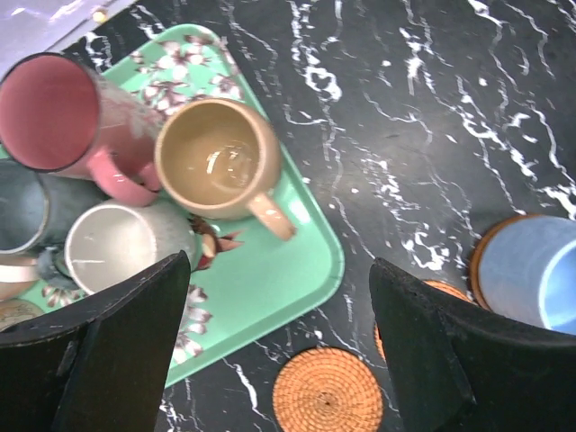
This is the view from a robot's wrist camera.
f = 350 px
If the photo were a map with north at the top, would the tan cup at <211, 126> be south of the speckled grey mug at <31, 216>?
no
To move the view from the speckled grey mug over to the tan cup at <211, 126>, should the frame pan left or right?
right
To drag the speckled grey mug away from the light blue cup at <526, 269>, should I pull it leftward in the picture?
yes
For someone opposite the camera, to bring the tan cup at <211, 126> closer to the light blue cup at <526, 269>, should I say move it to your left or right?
left
